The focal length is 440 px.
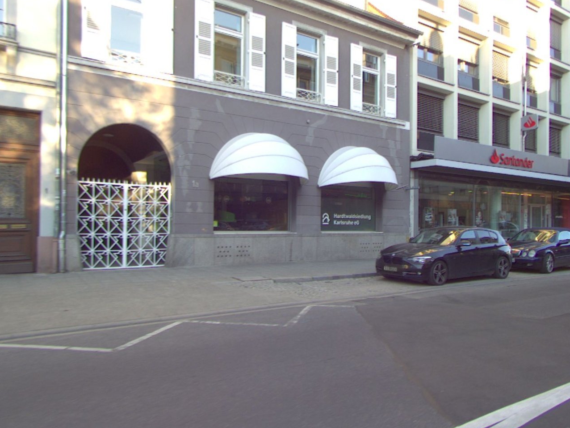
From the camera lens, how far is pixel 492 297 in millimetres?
9008

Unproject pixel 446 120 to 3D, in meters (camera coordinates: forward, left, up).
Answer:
(19.32, -6.96, 3.85)

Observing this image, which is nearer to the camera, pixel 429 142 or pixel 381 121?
pixel 381 121

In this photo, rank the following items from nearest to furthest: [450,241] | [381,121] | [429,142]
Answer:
[450,241]
[381,121]
[429,142]

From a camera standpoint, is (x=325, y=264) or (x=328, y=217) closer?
(x=325, y=264)

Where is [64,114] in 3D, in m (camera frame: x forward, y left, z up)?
(10.28, 5.20, 2.25)

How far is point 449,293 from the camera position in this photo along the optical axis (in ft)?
31.0

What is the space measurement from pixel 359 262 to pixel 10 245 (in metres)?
9.55

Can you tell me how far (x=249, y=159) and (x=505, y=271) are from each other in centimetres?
764

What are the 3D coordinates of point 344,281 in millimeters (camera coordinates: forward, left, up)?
(11202, -1480, -1617)

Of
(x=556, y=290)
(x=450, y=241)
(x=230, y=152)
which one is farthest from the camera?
(x=230, y=152)

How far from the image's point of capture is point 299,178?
47.0 ft

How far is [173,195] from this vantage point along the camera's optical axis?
12051mm

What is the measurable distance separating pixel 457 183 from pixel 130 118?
49.7 feet

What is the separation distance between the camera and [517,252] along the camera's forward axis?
14.0 meters

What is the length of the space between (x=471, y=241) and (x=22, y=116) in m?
11.2

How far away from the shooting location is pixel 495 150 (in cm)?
1854

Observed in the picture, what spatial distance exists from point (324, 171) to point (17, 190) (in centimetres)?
885

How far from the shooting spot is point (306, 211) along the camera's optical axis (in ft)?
47.5

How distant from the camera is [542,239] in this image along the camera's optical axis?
14363mm

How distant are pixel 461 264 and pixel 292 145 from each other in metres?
5.77

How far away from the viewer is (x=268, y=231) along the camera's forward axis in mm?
13660

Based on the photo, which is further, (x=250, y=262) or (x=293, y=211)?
(x=293, y=211)
